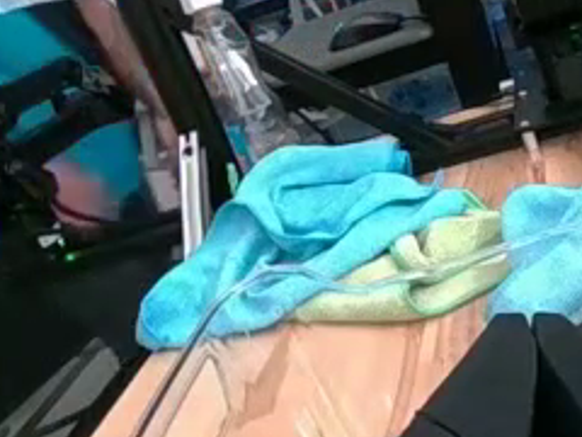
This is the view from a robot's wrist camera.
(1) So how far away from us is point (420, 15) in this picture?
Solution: 122.5 centimeters
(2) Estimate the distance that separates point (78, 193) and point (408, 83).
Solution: 53.4 centimeters
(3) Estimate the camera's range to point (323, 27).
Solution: 157.9 centimeters
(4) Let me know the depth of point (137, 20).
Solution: 77.4 centimeters
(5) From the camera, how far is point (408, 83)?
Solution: 125.9 centimeters
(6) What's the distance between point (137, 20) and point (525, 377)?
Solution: 74.0 centimeters
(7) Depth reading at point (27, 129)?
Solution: 94.9 centimeters
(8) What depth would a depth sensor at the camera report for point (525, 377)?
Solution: 8.0 centimeters
